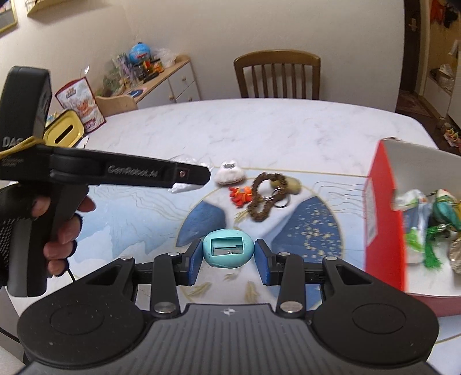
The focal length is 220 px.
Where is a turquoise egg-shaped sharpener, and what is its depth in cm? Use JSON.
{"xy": [226, 247], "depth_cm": 14.2}
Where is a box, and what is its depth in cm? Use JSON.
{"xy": [402, 167], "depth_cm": 24.6}
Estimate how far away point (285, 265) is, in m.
0.09
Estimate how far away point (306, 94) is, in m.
1.06
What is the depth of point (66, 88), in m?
0.59
